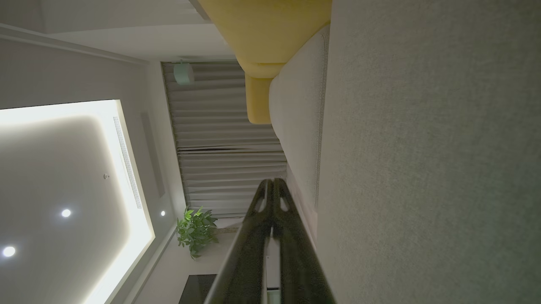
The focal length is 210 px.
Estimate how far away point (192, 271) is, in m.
3.09
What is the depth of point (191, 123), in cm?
371.7
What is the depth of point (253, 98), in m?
2.73
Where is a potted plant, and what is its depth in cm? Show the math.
Pixel: (195, 229)
Opposite edges: (178, 243), (212, 217)
Size in pixels = sqrt((212 - 178)^2 + (243 - 217)^2) = 43 px
Actual size: about 66.8 cm
Distance from the camera = focal length * actual size / size in pixels = 210 * 66.8 / 43 = 326.2 cm
